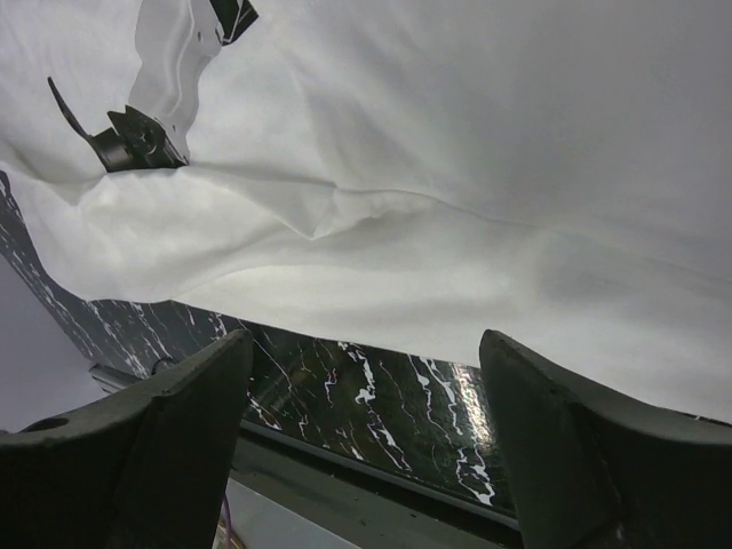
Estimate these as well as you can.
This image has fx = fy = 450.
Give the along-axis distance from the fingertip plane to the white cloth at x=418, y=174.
5.6 cm

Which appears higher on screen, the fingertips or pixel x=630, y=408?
the fingertips

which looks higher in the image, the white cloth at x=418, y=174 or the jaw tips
the white cloth at x=418, y=174

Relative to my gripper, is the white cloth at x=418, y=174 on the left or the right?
right

